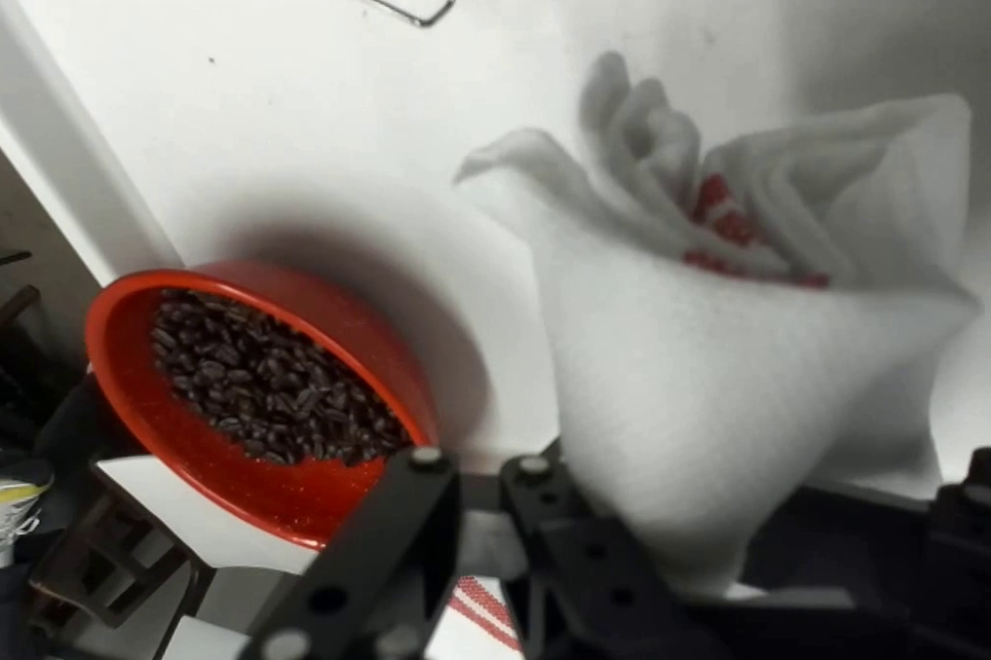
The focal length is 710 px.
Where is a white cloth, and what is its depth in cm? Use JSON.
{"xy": [755, 303], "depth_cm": 10.6}
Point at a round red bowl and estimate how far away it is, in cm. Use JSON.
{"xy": [295, 499], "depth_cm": 35.7}
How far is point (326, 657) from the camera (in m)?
0.084
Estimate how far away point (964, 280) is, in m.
0.210
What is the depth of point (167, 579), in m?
1.546
